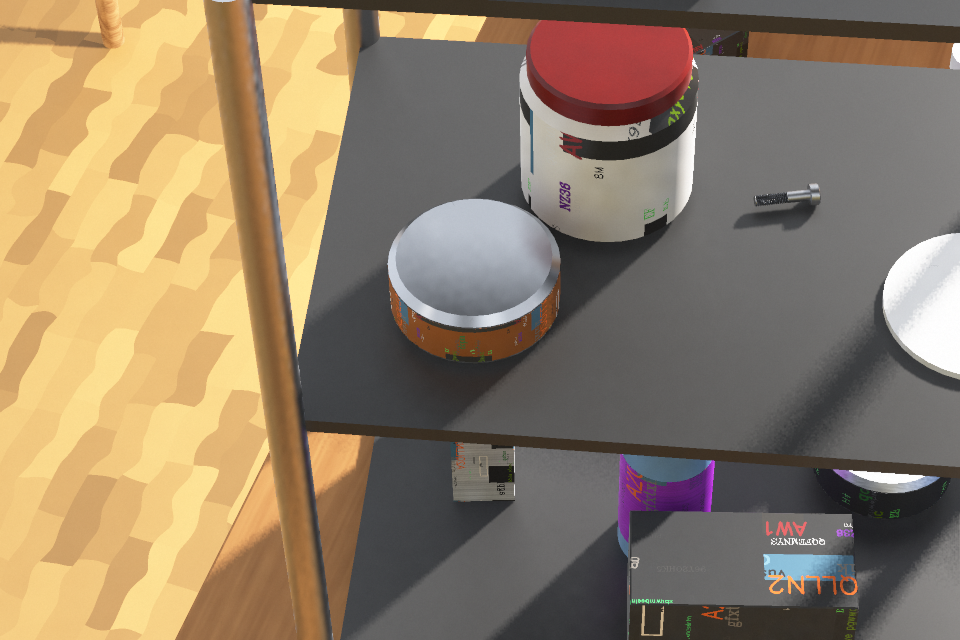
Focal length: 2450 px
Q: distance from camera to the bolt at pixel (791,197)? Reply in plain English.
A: I'd estimate 1.3 m.
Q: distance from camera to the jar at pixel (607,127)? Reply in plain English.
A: I'd estimate 1.2 m.
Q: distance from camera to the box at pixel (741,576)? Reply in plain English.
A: I'd estimate 1.4 m.
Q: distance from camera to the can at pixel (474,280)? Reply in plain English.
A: I'd estimate 1.2 m.
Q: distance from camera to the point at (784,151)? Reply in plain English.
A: I'd estimate 1.3 m.
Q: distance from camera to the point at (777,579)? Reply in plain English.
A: I'd estimate 1.4 m.
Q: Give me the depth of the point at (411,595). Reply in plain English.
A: The camera is 1.5 m from the point at (411,595).
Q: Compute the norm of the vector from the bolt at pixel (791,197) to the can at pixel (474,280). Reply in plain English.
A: About 0.2 m.
